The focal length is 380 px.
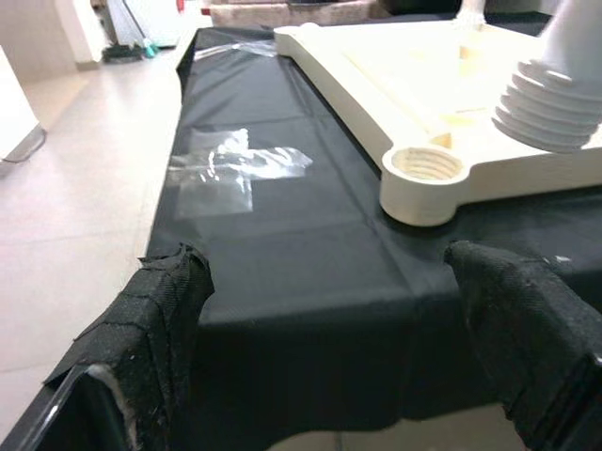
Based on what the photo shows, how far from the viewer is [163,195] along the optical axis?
0.294m

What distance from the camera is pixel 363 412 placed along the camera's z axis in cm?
23.6

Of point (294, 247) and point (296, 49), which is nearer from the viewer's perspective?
point (294, 247)

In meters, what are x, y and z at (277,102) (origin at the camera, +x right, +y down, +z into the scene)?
(-0.034, -0.149, 0.463)

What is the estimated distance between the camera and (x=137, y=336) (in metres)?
0.064

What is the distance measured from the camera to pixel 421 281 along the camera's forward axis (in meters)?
0.222

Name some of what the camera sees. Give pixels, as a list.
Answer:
- unfilled corner socket [423,174]

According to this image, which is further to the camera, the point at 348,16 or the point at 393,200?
the point at 348,16

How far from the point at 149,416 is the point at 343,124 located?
1.245ft

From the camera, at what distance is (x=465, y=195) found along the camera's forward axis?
0.270 m

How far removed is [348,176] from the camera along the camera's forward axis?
32.2 centimetres

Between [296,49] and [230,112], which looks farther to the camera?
[296,49]

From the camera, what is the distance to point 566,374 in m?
0.061

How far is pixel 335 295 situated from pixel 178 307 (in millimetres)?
139

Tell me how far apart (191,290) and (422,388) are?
194 mm

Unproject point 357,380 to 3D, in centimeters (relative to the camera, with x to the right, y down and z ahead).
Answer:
(3.0, 8.9, 22.2)

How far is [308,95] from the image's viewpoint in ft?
1.593

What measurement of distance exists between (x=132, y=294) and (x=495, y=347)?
75 mm
